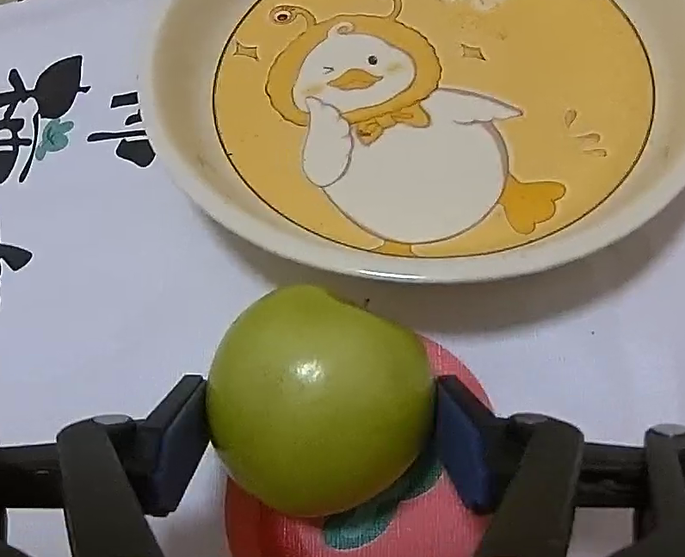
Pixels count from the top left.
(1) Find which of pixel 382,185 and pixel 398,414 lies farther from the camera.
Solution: Pixel 382,185
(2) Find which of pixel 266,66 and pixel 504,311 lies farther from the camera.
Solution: Pixel 266,66
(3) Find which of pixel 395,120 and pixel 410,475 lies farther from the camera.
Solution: Pixel 395,120
